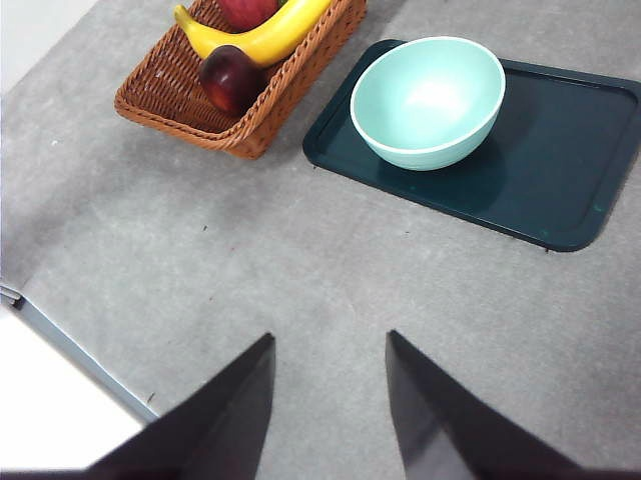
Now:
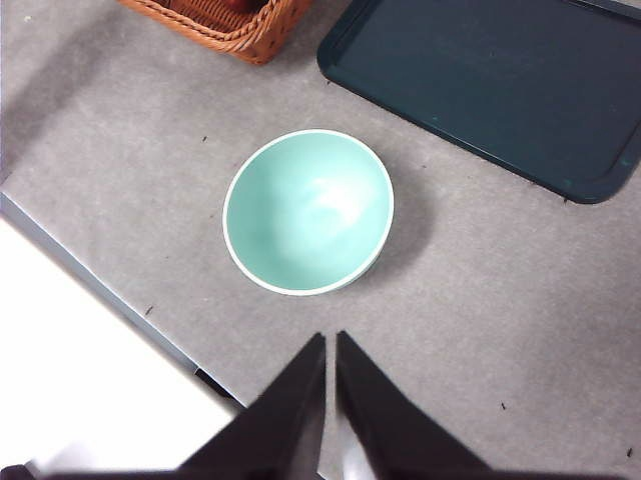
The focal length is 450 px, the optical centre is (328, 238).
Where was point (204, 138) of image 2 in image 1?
[205, 227]
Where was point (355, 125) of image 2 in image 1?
[340, 201]
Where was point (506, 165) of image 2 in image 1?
[484, 223]
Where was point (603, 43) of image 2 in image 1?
[561, 105]
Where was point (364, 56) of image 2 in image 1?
[344, 141]
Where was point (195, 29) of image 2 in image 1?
[192, 133]
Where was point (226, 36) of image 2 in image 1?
[219, 135]
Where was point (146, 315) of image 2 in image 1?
[148, 402]
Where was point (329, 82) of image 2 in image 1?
[315, 167]
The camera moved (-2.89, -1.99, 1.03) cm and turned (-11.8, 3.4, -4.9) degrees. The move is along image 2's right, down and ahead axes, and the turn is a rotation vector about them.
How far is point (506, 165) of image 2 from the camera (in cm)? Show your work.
Match in image 1: (484, 223)
Lens distortion: small
With the camera's turn undone = (484, 223) rotated by (11.8, -3.4, 4.9) degrees = (463, 142)
Shift in x = 463 - 506 = -43 px
Pixels from centre = 463 - 328 = 135 px
Depth = (focal length * move right - pixels from centre * move ahead) / shift = (450 * (-2.89) - 135 * 1.03) / (-43) = (-1300.5 - 139.05) / (-43) = -1439.55 / (-43) = 33.5 cm
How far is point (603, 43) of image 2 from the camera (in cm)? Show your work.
Match in image 1: (561, 105)
Lens distortion: small
With the camera's turn undone = (561, 105) rotated by (11.8, -3.4, 4.9) degrees = (560, 23)
Shift in x = 560 - 603 = -43 px
Pixels from centre = 560 - 328 = 232 px
Depth = (focal length * move right - pixels from centre * move ahead) / shift = (450 * (-2.89) - 232 * 1.03) / (-43) = (-1300.5 - 238.96) / (-43) = -1539.46 / (-43) = 35.8 cm
